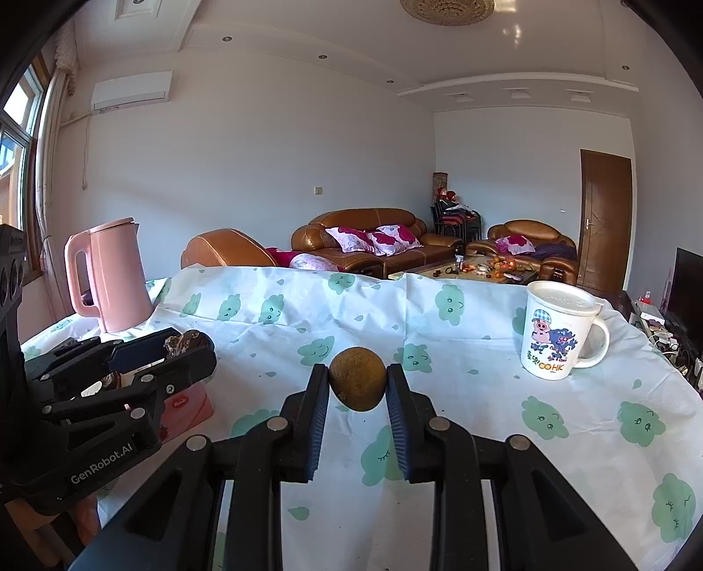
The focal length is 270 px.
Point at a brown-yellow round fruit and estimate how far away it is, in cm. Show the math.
Location: (357, 371)
Endpoints: (357, 347), (357, 411)
Size in pixels = 411 − 347 = 64 px
Real size ≈ 2.9 cm
Distance from the camera = focal length × real size ÷ size in pixels = 270 × 2.9 ÷ 64 = 12.2 cm
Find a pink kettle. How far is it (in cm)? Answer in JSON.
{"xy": [132, 310], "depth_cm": 40.6}
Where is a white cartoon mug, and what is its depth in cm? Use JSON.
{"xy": [560, 316], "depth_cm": 22.0}
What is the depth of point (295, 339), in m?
0.374
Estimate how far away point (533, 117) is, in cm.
275.0
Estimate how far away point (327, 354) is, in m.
0.332
